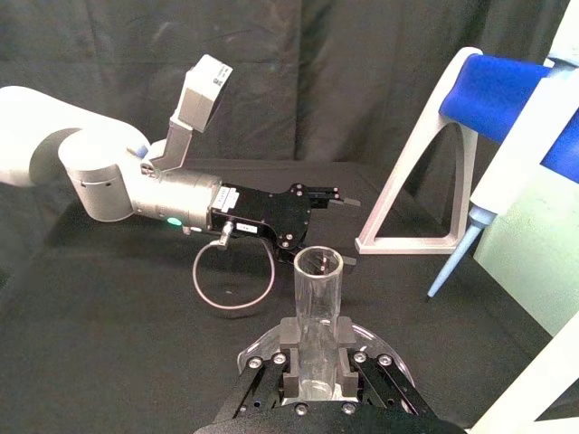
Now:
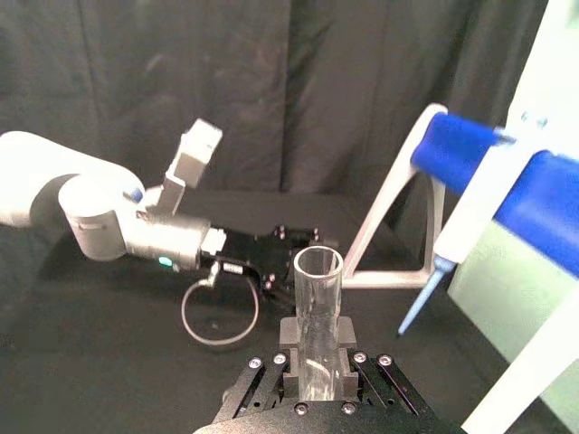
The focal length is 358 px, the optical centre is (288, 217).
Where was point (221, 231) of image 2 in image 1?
[233, 189]
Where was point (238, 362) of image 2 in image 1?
[253, 328]
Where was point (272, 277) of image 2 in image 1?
[290, 236]
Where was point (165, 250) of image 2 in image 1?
[173, 208]
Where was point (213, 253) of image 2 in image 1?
[225, 211]
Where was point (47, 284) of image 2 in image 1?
[55, 250]
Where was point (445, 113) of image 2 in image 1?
[480, 54]
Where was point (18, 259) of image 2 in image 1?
[32, 231]
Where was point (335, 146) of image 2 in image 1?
[352, 109]
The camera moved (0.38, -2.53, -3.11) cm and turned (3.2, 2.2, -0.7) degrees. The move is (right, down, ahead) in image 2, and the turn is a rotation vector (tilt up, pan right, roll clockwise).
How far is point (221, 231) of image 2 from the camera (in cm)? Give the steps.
Same point in image 1: (233, 189)
Lens distortion: small
With the camera's turn undone = (233, 189) rotated by (-3.2, -2.2, 0.7) degrees = (219, 208)
Shift in y = 208 - 231 = -23 px
Pixels from centre = 208 - 217 = -9 px
Depth = (focal length * move down - pixels from centre * move ahead) / shift = (358 * (-2.53) - (-9) * (-3.11)) / (-23) = (-905.74 - 27.99) / (-23) = -933.73 / (-23) = 40.6 cm
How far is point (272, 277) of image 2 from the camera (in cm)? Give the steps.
Same point in image 1: (290, 236)
Lens distortion: small
With the camera's turn undone = (290, 236) rotated by (-3.2, -2.2, 0.7) degrees = (276, 256)
Shift in y = 256 - 277 = -21 px
Pixels from centre = 256 - 217 = 39 px
Depth = (focal length * move down - pixels from centre * move ahead) / shift = (358 * (-2.53) - 39 * (-3.11)) / (-21) = (-905.74 - (-121.29)) / (-21) = -784.45 / (-21) = 37.4 cm
